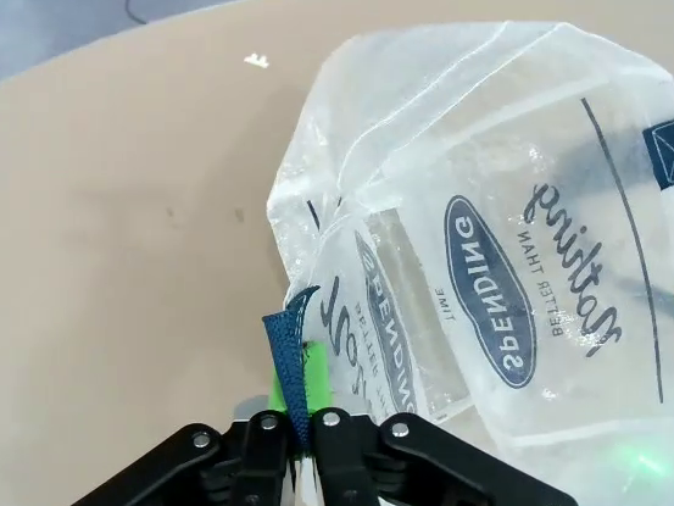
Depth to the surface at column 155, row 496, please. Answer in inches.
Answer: Approximately 3.2 inches.
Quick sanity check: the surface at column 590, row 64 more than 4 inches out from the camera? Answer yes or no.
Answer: Yes.
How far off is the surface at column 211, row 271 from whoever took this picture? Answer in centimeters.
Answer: Approximately 36.1 centimeters.
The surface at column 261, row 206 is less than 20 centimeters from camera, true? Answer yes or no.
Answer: No.
